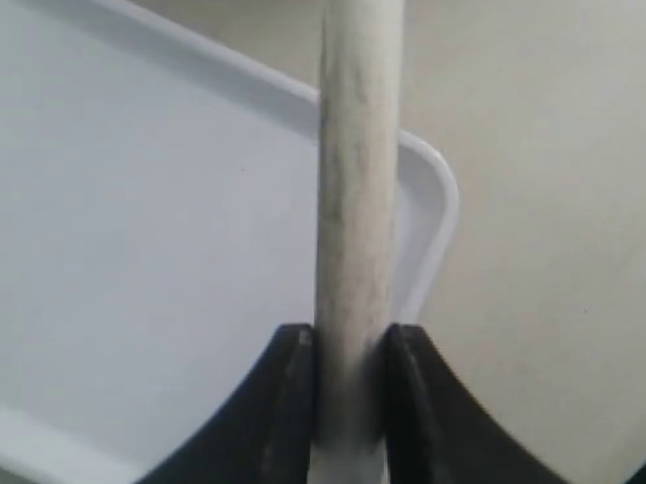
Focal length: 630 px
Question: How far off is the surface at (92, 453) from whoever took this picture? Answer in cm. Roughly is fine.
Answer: approx. 28 centimeters

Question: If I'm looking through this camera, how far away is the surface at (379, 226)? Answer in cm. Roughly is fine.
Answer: approx. 11 centimeters

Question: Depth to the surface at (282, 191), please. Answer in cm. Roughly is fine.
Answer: approx. 28 centimeters

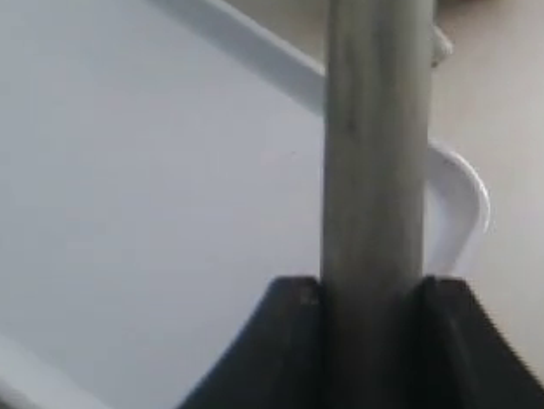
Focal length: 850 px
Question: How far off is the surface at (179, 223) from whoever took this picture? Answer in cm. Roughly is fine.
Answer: approx. 36 centimeters

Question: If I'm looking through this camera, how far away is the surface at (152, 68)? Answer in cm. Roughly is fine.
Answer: approx. 39 centimeters

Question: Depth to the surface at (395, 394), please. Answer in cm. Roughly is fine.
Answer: approx. 11 centimeters

